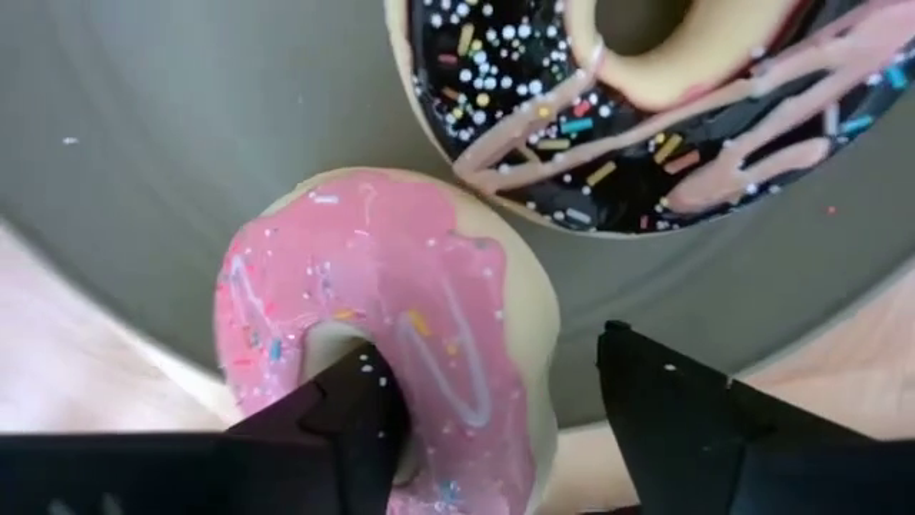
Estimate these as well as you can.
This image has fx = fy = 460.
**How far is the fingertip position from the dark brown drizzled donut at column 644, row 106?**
6.0 centimetres.

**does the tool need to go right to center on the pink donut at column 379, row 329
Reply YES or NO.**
NO.

